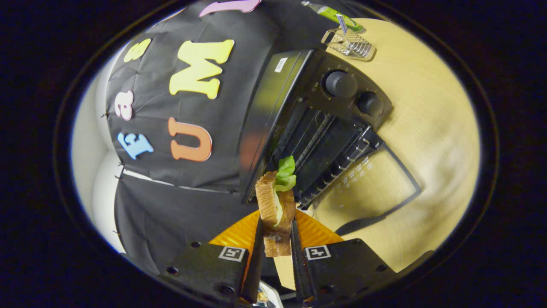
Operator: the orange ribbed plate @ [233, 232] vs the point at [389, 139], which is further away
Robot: the point at [389, 139]
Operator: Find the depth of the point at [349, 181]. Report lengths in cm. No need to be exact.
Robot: 28 centimetres
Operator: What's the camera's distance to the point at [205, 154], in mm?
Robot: 752 millimetres
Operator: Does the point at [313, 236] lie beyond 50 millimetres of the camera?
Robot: yes
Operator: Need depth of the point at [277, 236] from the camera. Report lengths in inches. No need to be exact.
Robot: 4 inches
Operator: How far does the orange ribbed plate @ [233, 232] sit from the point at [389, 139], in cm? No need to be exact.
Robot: 29 centimetres
